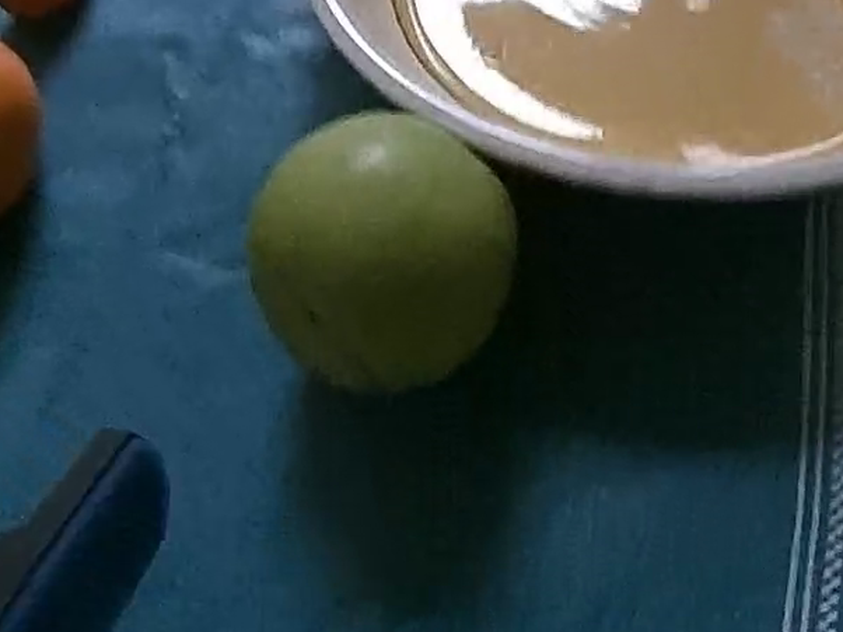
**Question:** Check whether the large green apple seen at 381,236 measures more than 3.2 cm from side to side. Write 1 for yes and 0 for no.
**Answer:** 1

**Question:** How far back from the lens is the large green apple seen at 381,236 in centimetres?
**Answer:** About 14.6 cm.

